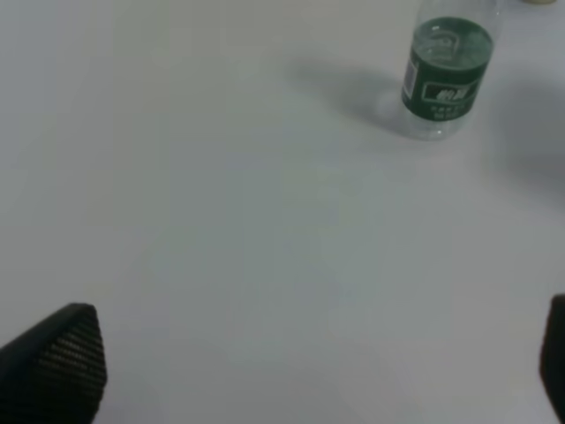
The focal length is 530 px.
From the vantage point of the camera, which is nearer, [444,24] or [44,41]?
[444,24]

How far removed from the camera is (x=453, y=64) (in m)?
0.389

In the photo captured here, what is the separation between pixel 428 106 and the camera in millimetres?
425

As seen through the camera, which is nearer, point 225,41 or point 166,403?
point 166,403

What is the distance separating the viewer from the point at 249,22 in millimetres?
565

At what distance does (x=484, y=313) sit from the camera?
0.373m

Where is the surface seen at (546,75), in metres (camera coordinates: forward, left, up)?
(0.513, -0.245, 0.133)

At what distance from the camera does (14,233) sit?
41.4 centimetres

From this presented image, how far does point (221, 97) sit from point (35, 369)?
42.4cm

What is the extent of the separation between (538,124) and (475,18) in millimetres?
150

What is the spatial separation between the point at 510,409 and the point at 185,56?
1.367 feet

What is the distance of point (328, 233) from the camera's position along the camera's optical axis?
41.3cm

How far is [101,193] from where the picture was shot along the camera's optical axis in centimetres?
43.7

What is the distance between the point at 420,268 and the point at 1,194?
13.19 inches

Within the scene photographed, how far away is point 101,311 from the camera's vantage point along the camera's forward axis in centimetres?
37.8

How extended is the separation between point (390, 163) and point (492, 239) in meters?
0.102

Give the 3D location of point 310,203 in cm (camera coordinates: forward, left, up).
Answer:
(42.9, -1.8, 0.9)

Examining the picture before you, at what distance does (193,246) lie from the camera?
40.8 cm

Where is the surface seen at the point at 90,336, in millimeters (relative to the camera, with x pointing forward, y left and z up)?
(120, 44, -27)

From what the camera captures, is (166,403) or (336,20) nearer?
(166,403)

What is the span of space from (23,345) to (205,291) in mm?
288
